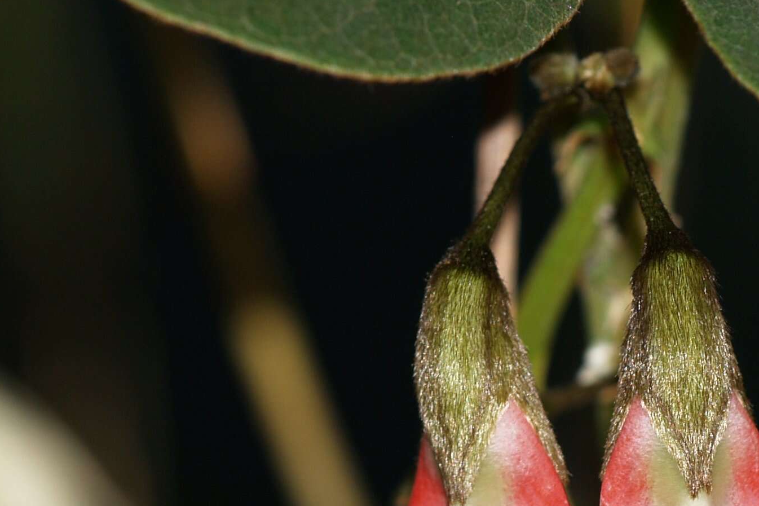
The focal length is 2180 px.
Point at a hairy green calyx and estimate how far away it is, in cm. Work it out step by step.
Location: (471, 367)
Endpoints: (465, 241), (468, 498)
Size in the image = √((468 - 465)² + (498 - 241)²) = 257 px
True size ≈ 1.5 cm
Distance from the camera = focal length · true size / size in the image = 2180 · 1.5 / 257 = 12.7 cm
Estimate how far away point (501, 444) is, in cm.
12.7
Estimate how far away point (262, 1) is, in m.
0.11
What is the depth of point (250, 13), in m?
0.11
